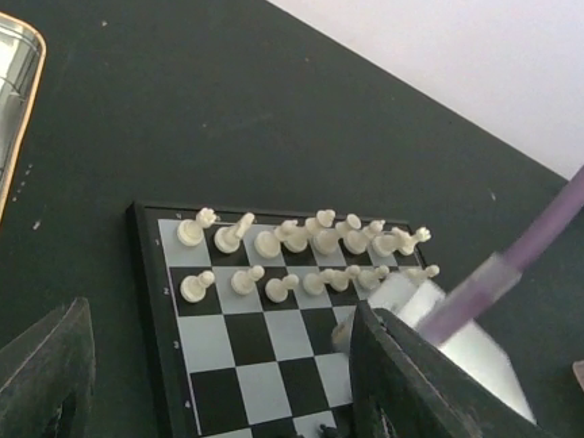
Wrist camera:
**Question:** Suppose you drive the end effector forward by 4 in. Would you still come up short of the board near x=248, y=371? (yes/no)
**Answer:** yes

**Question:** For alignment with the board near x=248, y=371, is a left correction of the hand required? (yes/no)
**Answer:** no

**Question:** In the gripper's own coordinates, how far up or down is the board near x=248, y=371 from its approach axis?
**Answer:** 7.1 in down

